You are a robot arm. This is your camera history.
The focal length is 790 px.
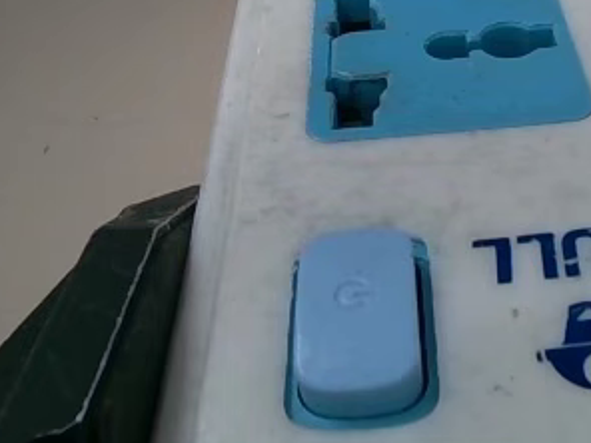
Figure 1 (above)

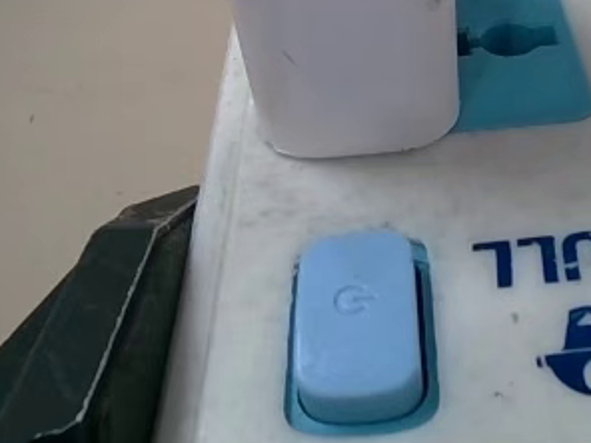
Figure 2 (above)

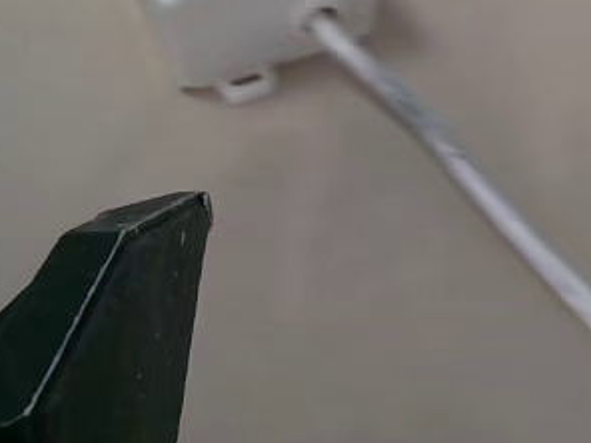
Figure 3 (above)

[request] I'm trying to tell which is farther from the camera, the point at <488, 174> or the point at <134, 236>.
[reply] the point at <488, 174>
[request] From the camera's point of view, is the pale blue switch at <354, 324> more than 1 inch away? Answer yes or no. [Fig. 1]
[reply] yes
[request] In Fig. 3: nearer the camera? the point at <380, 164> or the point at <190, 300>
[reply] the point at <190, 300>
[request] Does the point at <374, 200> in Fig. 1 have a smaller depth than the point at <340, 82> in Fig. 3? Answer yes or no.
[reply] yes
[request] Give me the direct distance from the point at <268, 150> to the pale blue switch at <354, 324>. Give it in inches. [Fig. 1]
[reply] 1.0 inches
